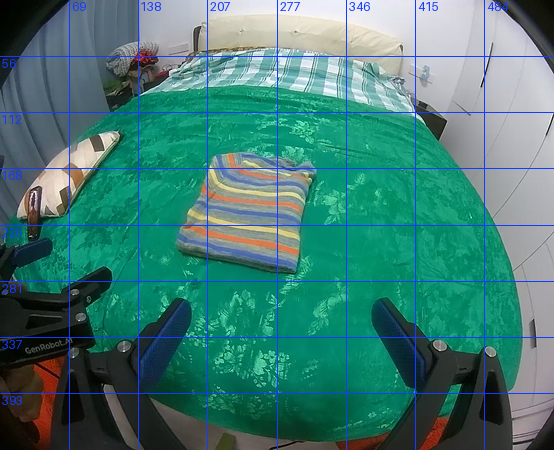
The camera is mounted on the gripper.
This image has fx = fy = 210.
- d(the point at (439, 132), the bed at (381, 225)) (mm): 1702
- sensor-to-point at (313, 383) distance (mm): 217
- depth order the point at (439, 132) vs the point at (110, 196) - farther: point at (439, 132)
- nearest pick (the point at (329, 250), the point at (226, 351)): point at (226, 351)
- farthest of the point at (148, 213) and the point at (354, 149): point at (354, 149)
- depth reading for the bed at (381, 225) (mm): 369
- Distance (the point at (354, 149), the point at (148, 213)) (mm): 525
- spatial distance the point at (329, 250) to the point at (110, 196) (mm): 497
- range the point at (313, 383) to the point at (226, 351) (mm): 116
